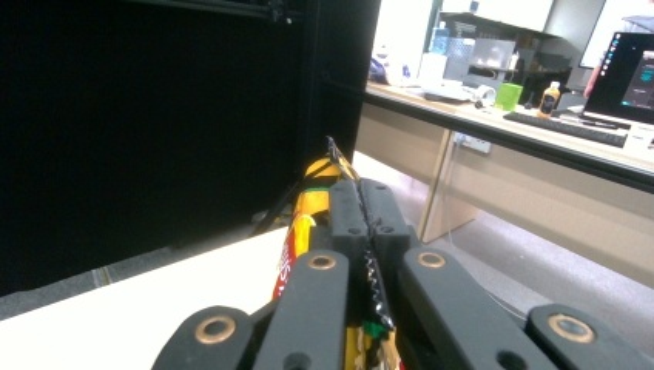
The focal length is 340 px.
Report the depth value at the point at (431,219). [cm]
178.5
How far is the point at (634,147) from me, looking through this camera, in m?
1.207
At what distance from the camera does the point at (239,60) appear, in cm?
123.5
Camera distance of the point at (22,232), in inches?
39.5
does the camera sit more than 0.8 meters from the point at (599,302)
yes
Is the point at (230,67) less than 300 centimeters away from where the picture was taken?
yes
